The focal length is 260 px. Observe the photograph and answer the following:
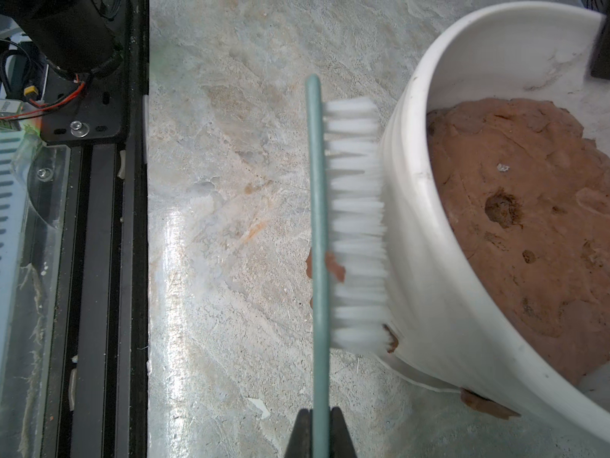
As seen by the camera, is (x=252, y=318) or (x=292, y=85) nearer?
(x=252, y=318)

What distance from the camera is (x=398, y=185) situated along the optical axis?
94 millimetres

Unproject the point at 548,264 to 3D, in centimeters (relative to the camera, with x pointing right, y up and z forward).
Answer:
(12.3, -1.7, 12.4)

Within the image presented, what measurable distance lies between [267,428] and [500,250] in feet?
0.71

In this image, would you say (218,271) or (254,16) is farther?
(254,16)

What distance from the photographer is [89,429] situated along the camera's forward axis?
206 mm

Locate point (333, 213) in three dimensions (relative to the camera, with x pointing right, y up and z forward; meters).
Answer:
(0.010, 0.005, 0.087)

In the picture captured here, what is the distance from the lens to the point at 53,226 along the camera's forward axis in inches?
9.20

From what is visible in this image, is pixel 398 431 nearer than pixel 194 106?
Yes

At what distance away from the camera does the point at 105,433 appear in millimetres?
206

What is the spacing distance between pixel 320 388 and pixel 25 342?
271mm

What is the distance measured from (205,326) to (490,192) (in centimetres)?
23.0

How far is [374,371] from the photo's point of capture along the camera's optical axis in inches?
9.26

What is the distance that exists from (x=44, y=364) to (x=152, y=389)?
8.5cm

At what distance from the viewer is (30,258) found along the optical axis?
0.23m

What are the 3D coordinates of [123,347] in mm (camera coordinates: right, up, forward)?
(-150, -92, 220)

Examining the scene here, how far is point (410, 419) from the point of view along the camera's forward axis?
0.23 metres

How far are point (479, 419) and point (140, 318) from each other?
32.0cm

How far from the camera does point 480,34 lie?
123 millimetres

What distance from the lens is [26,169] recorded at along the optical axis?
241mm

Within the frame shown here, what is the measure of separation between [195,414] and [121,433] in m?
0.05
